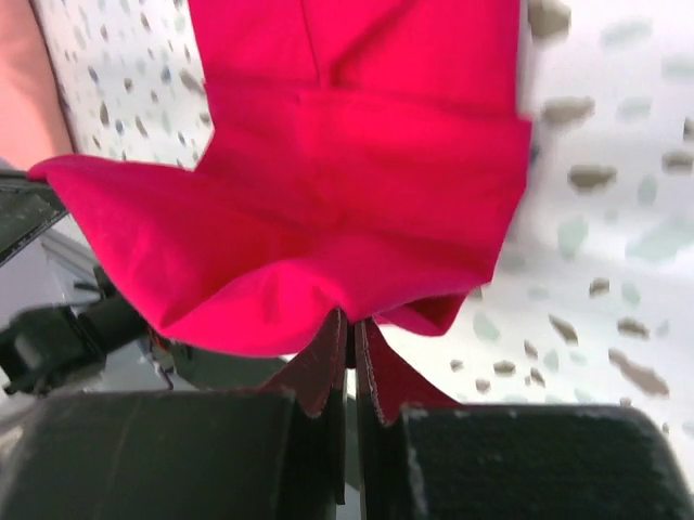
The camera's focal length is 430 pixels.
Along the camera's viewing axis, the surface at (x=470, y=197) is 21.1cm out.
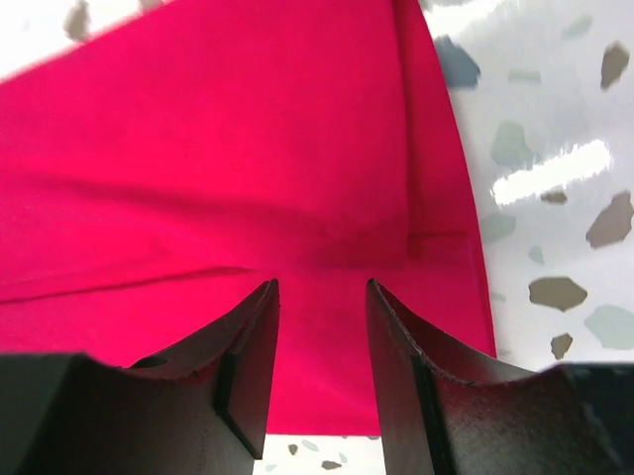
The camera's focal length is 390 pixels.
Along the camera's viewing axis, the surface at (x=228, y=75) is 15.9cm out.
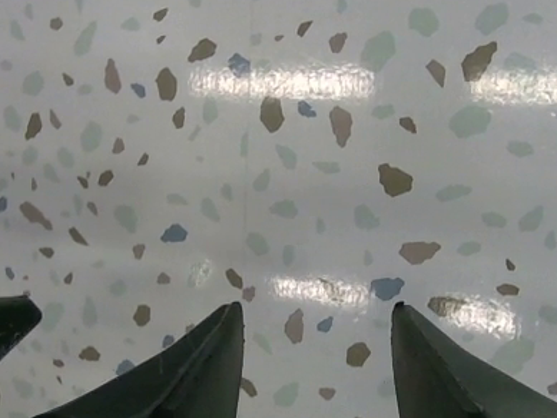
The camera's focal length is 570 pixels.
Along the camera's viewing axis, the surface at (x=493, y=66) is 26.1cm out.
